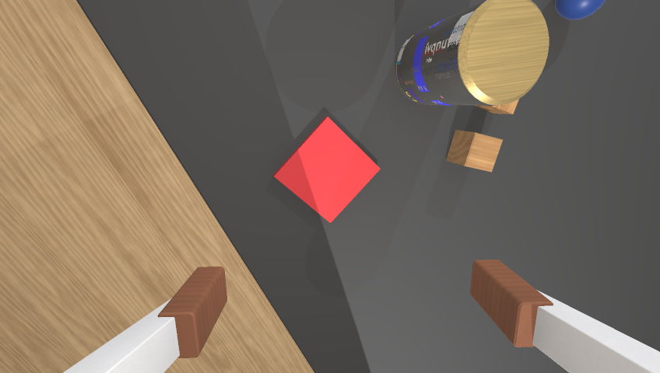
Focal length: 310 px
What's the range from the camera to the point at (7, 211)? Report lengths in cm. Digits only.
101.3

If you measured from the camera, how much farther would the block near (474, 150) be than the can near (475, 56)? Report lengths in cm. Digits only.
10.5

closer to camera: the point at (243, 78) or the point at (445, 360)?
point at (243, 78)

